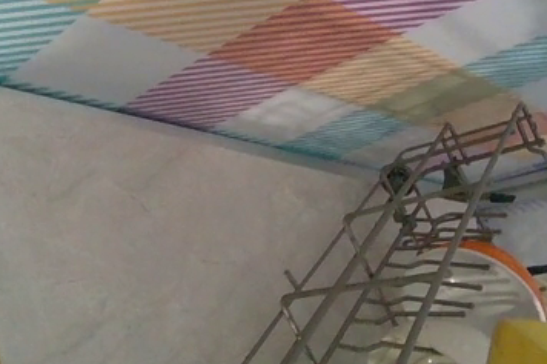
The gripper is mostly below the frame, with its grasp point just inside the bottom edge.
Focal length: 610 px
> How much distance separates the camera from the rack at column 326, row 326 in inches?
19.9
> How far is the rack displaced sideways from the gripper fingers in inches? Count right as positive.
3.0
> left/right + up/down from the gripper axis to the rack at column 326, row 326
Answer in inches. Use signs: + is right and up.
[3.0, -11.9]
